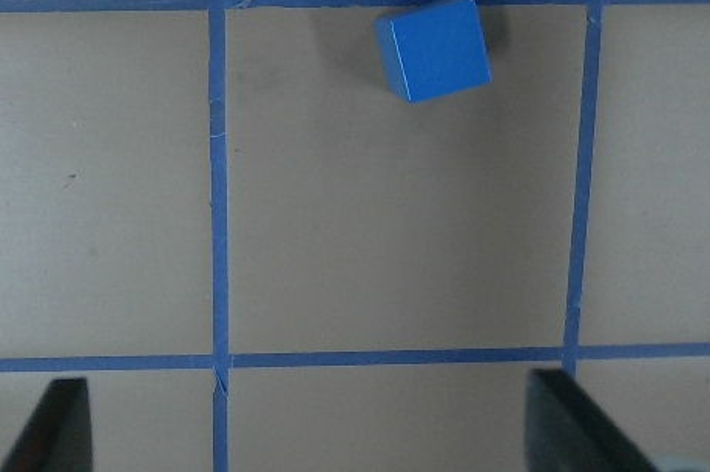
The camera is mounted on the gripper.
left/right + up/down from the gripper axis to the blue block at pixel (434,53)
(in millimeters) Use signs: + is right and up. [91, 74]
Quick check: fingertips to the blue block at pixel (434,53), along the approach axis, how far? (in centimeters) 25.4
